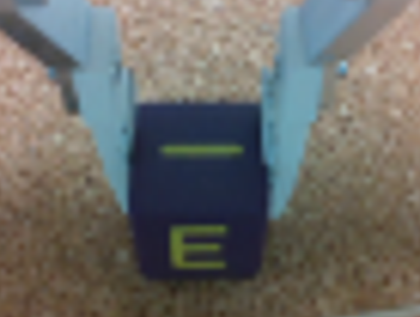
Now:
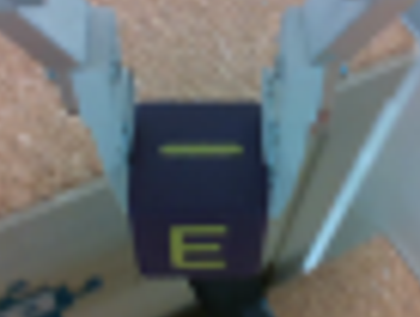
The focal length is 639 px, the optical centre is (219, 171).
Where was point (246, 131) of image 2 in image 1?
moved
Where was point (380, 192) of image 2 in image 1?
out of view
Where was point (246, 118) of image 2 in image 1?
moved
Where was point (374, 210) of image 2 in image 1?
out of view
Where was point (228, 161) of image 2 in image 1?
moved
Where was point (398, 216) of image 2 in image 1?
out of view
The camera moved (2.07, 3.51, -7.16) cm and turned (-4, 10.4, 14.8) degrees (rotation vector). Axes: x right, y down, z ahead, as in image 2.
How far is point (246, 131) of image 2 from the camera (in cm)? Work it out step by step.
Match in image 1: it moved, so can't triangulate
Depth ≈ 18.1 cm
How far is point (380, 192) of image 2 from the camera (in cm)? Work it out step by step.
Match in image 1: out of view, so can't triangulate
Depth ≈ 46.8 cm
